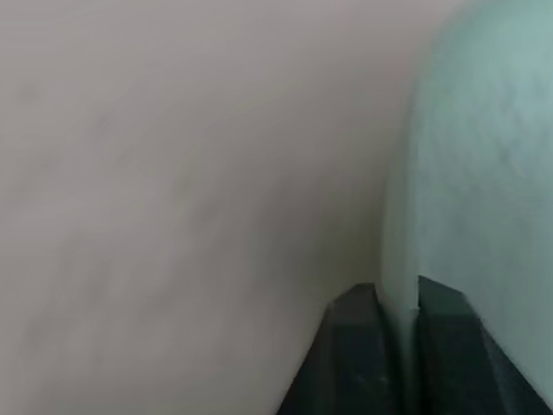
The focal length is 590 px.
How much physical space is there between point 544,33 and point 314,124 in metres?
0.065

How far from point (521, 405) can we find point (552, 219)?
73mm

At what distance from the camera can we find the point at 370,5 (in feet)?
0.450

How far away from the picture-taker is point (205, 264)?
0.108 m

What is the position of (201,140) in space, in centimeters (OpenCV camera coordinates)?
(-1.4, -1.3, 11.9)

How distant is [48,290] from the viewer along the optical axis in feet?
0.331

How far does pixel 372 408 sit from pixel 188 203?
62 mm

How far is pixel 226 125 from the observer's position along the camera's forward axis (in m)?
0.121

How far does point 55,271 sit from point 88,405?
0.024 m

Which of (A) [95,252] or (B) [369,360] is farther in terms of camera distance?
(A) [95,252]

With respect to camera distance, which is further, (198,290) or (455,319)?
(198,290)

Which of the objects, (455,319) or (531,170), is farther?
(531,170)

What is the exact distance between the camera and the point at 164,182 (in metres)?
0.114

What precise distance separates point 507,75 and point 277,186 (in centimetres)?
6.3

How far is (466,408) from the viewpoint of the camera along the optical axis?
2.44 inches

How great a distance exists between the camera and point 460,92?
130mm

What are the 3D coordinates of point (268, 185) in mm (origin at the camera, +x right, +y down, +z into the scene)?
(-1, -4, 116)

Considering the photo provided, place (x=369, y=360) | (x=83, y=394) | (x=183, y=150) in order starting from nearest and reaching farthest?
(x=369, y=360) < (x=83, y=394) < (x=183, y=150)

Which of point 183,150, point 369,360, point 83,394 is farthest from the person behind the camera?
point 183,150

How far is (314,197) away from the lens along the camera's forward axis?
0.116 meters

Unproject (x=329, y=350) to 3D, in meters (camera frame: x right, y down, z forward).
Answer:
(0.006, 0.017, 0.071)

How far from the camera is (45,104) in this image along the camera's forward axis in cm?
11.7
